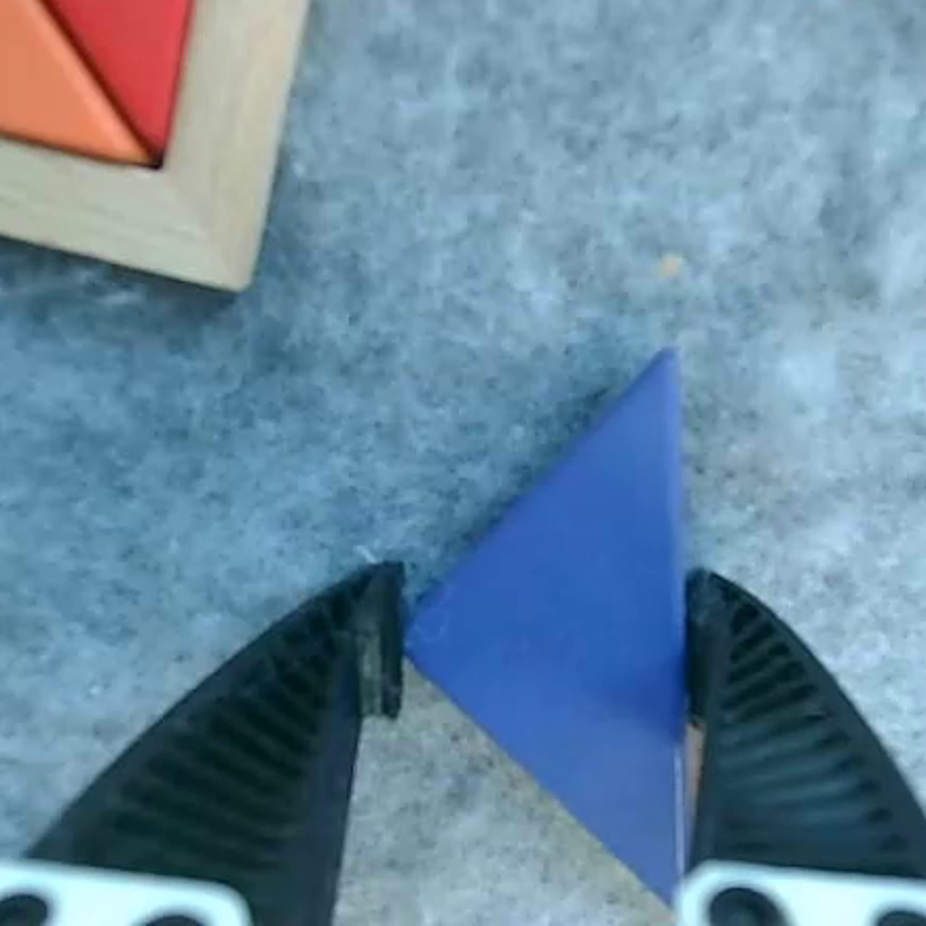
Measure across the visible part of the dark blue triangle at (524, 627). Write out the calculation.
Actual size ≈ 3.1 cm
Edge pixels: (410, 630), (683, 625)
Apparent size = √((683 - 410)² + (630 - 625)²) = 273 px
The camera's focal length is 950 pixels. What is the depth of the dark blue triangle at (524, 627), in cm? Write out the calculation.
Distance from the camera = focal length · actual size / apparent size = 950 · 3.1 / 273 = 10.8 cm
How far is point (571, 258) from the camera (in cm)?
11.0
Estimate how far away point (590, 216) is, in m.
0.11
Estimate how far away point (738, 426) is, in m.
0.12
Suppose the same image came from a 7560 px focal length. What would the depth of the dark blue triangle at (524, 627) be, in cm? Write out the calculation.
Distance from the camera = focal length · actual size / apparent size = 7560 · 3.1 / 273 = 85.8 cm
